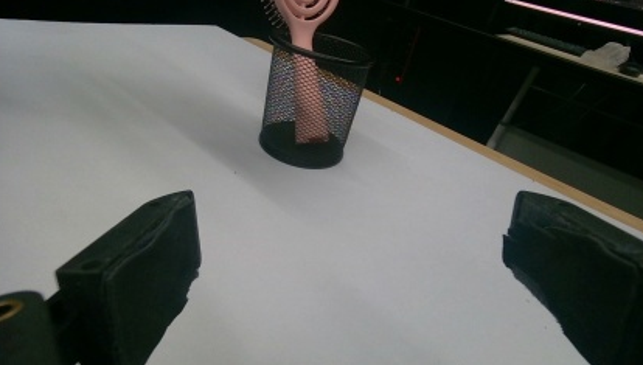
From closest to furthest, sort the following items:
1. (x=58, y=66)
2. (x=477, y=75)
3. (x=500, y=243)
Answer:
(x=500, y=243) → (x=58, y=66) → (x=477, y=75)

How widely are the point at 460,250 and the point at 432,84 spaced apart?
1.635m

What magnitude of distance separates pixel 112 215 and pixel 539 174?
19.84 inches

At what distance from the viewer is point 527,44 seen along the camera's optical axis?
1140mm

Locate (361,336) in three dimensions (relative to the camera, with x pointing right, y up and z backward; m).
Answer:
(0.021, -0.080, -0.175)

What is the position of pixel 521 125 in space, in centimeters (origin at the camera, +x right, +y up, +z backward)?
(91.8, 26.4, -153.5)

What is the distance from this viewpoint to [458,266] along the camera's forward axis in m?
0.236

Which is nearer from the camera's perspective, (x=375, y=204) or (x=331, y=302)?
(x=331, y=302)

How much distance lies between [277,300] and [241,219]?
0.066m

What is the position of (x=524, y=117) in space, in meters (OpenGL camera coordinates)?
(0.923, 0.297, -1.519)

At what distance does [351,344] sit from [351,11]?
1.740m

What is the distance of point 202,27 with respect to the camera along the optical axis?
0.625 metres

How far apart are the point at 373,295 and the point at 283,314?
5.6cm

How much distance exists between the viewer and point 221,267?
0.191m

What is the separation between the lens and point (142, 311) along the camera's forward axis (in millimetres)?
63

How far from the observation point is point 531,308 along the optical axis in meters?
0.218

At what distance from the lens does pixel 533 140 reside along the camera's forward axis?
4.994ft

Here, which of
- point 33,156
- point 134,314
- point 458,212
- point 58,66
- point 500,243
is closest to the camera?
point 134,314

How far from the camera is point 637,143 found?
52.33 inches

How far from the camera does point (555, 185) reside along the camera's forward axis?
447 mm

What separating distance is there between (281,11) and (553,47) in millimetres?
1351

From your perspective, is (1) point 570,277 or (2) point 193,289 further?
(2) point 193,289

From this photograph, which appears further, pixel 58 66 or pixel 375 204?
pixel 58 66
